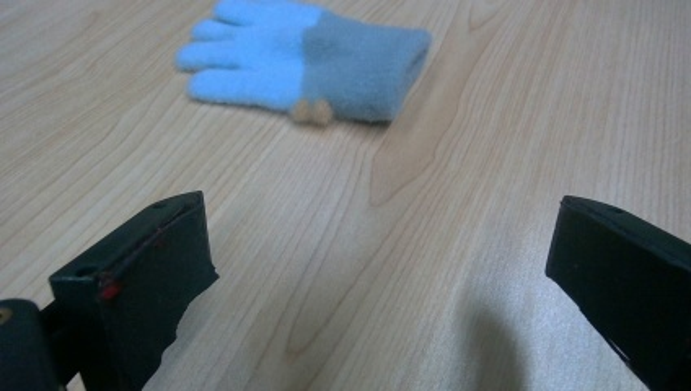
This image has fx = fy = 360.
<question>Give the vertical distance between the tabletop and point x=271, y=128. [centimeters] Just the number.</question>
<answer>0.0</answer>
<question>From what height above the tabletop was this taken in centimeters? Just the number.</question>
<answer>11.4</answer>
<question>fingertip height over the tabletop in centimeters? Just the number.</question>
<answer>1.6</answer>
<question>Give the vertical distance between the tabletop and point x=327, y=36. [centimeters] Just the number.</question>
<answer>1.6</answer>
